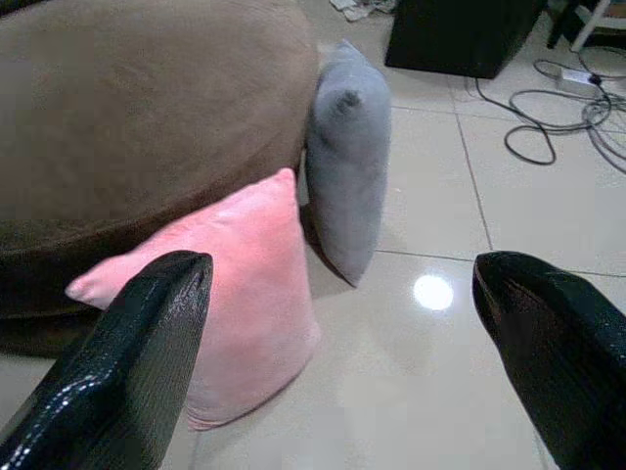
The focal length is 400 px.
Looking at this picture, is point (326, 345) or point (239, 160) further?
point (326, 345)

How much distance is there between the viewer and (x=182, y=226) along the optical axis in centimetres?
45.5

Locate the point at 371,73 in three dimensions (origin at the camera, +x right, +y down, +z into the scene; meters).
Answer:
(0.097, -0.256, 0.642)

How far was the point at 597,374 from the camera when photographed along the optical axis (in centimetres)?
6.2

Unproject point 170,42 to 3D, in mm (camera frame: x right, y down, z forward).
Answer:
(-200, -270, 567)

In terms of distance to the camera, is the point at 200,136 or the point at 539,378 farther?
the point at 200,136

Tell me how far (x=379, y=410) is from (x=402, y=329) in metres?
0.16

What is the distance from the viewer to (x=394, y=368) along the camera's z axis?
708 mm

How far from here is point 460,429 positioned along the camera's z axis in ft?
2.15

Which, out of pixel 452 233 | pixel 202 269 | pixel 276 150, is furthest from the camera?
pixel 452 233

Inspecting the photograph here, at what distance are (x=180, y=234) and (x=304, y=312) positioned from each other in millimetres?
230

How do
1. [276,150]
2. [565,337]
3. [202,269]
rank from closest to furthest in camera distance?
[565,337]
[202,269]
[276,150]

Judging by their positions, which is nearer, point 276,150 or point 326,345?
point 276,150

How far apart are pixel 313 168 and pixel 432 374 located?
41.9 centimetres

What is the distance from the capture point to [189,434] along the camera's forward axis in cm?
61.8

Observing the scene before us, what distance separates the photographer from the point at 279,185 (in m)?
0.49

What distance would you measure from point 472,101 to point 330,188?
0.80 m

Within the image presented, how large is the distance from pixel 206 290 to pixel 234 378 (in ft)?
1.50

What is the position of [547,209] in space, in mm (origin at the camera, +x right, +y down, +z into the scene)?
(575, -57, 967)

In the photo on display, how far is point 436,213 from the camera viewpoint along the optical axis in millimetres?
938

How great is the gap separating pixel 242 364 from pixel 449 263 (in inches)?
20.63

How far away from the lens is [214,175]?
1.629 ft

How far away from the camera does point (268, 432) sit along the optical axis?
63.3cm
